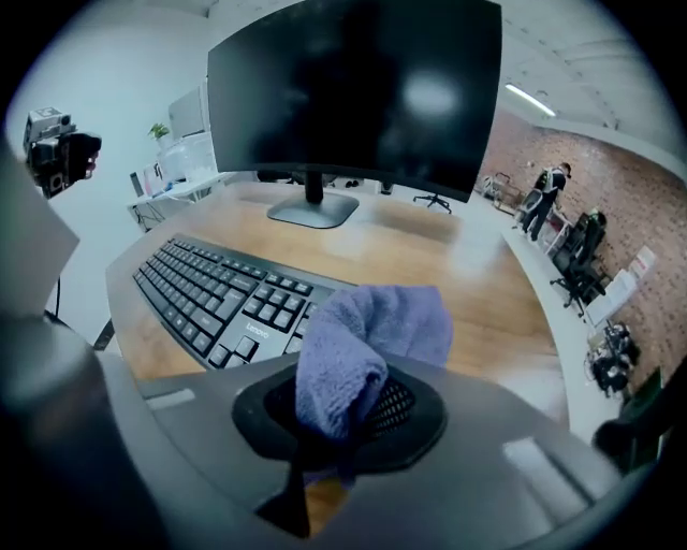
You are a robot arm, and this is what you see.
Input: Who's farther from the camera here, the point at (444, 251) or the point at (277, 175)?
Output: the point at (277, 175)
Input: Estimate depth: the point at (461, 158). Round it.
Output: 18 centimetres
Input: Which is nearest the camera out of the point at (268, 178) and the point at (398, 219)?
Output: the point at (398, 219)
